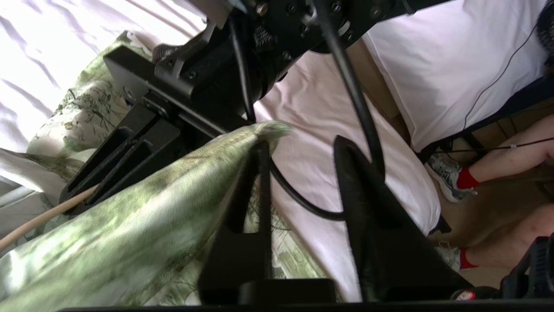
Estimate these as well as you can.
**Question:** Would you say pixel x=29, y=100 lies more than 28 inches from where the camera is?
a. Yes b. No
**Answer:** b.

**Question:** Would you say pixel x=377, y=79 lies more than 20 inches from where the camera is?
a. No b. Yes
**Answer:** b.

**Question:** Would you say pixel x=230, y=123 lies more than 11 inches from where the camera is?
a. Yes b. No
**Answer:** b.

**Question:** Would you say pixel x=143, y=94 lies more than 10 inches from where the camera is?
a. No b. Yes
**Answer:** a.

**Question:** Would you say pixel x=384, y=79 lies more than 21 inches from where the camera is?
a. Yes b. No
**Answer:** a.

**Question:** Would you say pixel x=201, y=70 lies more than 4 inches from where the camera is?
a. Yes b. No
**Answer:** a.

